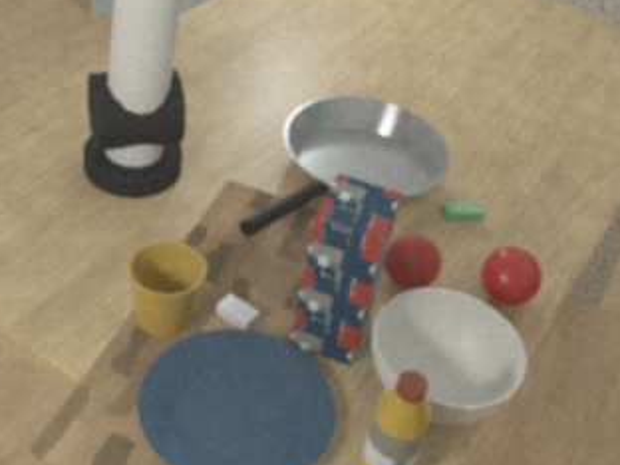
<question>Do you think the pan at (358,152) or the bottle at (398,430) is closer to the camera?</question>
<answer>the bottle</answer>
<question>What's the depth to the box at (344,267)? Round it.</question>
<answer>1.02 meters</answer>
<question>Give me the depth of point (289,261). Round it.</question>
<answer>1.22 meters</answer>
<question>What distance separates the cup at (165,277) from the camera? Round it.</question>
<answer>1.13 meters</answer>
